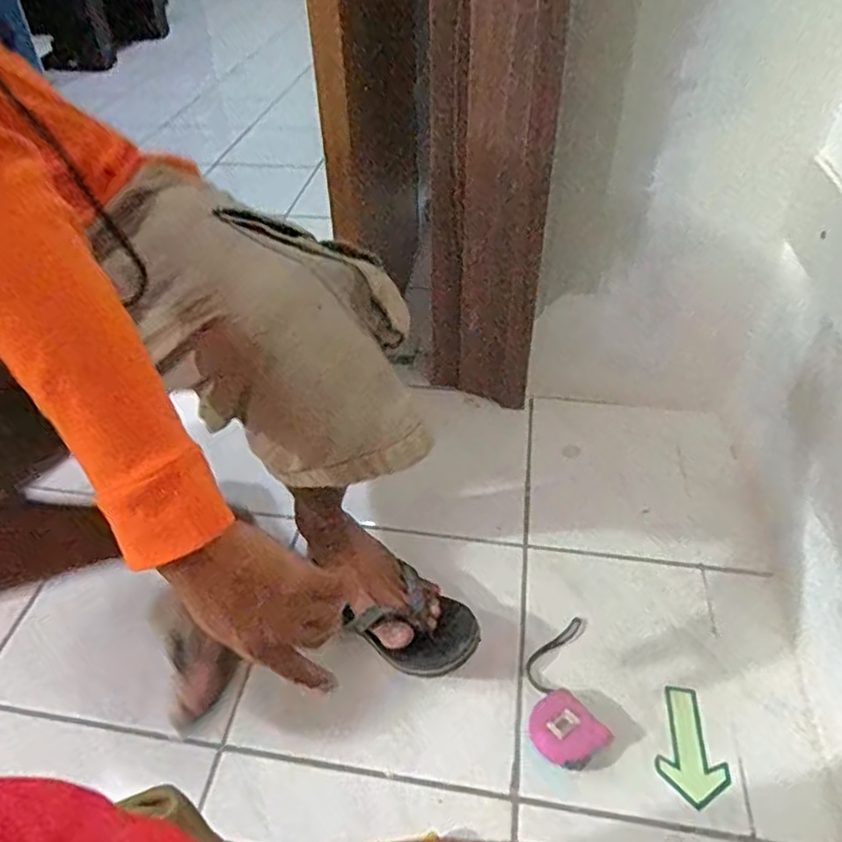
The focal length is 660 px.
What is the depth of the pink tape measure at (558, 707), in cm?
71.8
